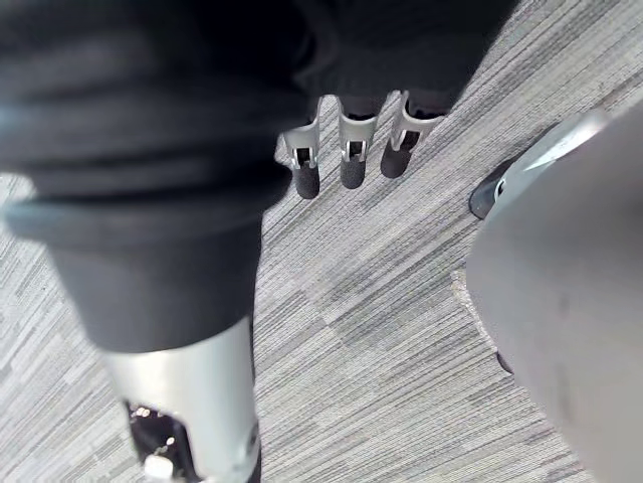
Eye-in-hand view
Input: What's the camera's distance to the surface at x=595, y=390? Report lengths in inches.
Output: 5.8 inches
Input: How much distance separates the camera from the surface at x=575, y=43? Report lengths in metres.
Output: 0.444 metres
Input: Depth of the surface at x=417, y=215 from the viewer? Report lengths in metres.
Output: 0.548 metres
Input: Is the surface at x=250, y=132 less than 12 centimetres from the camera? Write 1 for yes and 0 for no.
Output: 1
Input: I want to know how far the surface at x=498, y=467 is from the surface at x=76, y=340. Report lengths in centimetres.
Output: 108.0 centimetres
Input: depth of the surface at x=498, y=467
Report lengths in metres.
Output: 0.577 metres
